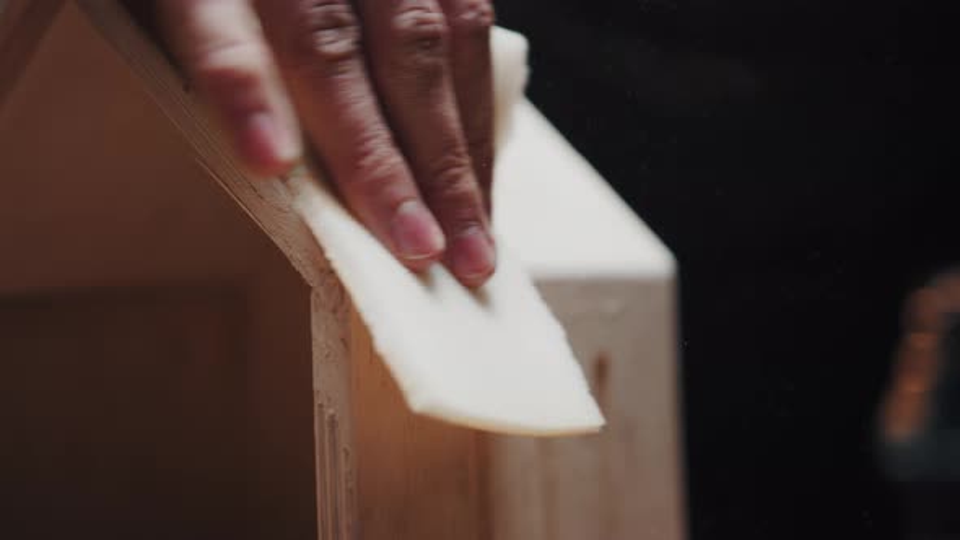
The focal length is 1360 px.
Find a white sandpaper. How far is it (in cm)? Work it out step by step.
Pixel: (454, 321)
Edges: (305, 174), (542, 435)
Span in pixels = sqrt((542 - 305)^2 + (435 - 174)^2) = 353 px
Actual span: about 8.5 cm
Depth = focal length * actual span / span in pixels = 1360 * 8.5 / 353 = 32.7 cm
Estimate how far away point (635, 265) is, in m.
0.39
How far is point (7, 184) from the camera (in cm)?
41.1
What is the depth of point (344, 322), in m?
0.34
